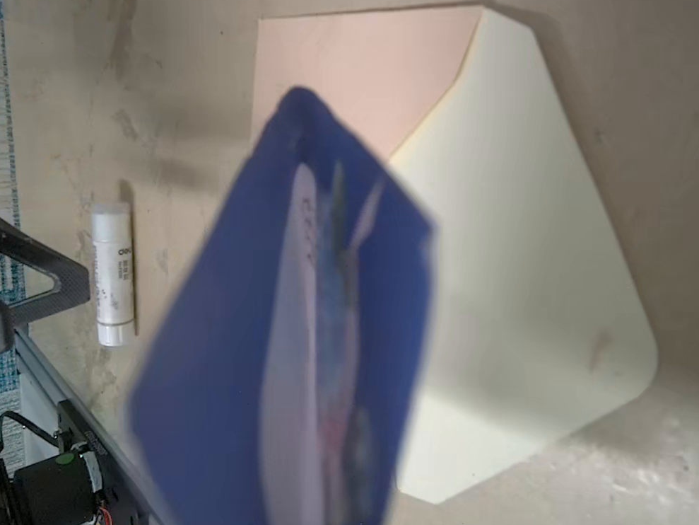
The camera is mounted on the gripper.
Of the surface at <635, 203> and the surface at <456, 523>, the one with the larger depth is the surface at <456, 523>.
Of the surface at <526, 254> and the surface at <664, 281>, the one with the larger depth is the surface at <526, 254>.
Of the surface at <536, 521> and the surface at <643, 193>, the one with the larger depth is the surface at <536, 521>.
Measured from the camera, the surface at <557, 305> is 5 inches away.
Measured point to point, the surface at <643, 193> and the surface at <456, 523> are 5 inches apart.
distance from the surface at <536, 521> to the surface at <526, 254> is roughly 3 inches
